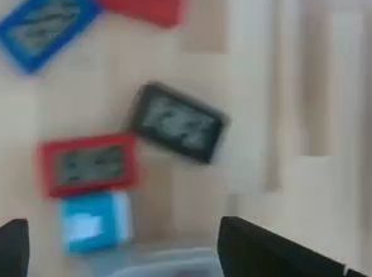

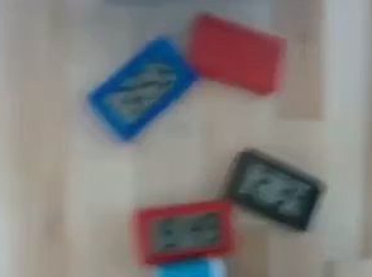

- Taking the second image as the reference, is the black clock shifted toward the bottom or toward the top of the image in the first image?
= toward the top
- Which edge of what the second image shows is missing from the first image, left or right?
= left
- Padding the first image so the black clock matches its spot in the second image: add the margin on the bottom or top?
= top
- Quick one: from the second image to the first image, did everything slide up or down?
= up
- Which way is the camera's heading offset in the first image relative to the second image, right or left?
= right
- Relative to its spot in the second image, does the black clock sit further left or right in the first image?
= left
